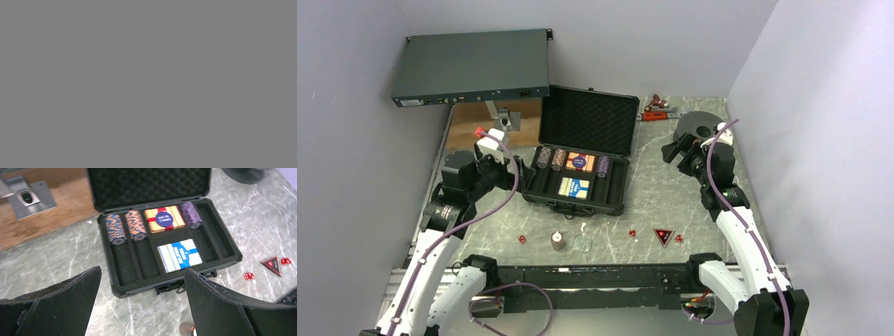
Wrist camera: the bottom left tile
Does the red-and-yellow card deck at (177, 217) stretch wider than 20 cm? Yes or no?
no

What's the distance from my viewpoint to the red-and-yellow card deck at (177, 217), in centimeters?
about 39.5 cm

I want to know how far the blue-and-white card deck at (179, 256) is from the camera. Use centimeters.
about 35.0 cm

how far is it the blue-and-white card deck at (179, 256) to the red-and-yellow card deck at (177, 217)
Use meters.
about 0.109 m

